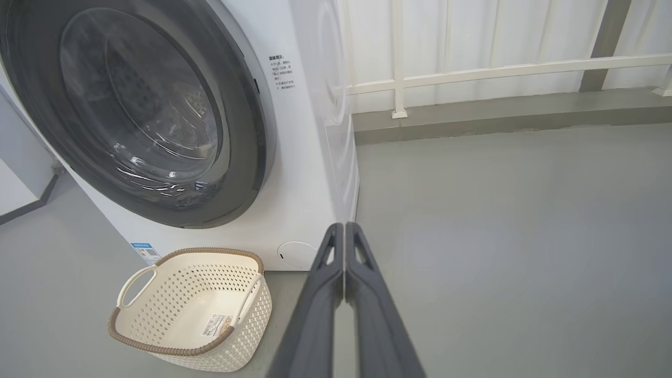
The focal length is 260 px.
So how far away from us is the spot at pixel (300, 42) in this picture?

34cm

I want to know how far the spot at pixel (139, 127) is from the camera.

52cm

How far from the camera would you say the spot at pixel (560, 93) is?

115cm

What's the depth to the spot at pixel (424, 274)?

58cm

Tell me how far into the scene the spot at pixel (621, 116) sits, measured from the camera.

98cm

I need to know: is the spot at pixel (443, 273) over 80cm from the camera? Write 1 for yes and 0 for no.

0

